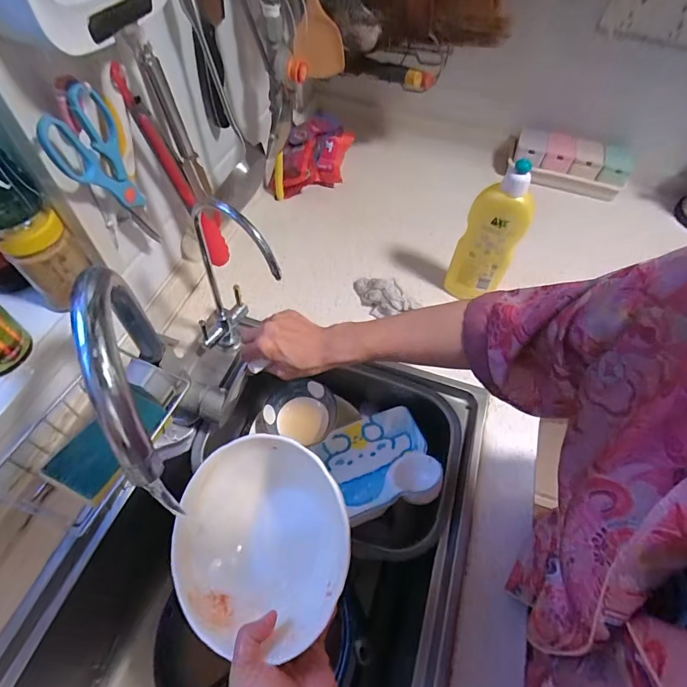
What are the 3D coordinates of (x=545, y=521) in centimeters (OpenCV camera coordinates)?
(24.4, 21.4, 48.9)

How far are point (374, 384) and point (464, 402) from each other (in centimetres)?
13.6

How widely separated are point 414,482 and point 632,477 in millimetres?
284

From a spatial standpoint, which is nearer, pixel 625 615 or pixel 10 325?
pixel 625 615

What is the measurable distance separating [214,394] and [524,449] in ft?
1.399

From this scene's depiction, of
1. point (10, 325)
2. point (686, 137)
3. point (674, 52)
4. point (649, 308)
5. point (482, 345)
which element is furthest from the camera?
point (686, 137)

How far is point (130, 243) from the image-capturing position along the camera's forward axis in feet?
1.798

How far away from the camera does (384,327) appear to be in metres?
0.457

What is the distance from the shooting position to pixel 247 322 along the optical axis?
2.138 ft

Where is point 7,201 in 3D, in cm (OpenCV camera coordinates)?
(-32.0, -13.5, 39.9)

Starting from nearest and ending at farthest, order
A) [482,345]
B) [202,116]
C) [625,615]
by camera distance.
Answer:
[625,615] → [482,345] → [202,116]

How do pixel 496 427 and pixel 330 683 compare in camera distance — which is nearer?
pixel 330 683

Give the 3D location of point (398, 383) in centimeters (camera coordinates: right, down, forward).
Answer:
(8.3, 6.0, 61.9)

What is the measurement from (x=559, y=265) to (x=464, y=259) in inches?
18.83

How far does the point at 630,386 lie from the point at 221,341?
1.695 ft

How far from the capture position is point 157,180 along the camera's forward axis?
1.855 feet

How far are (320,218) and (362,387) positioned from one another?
14.96 inches

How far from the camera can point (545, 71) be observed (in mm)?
900

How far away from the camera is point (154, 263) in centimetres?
60.7

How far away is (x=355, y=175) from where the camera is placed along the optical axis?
0.850 metres

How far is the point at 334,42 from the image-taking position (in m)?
0.729

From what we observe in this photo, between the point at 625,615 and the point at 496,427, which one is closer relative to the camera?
the point at 625,615

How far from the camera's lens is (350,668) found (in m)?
0.582
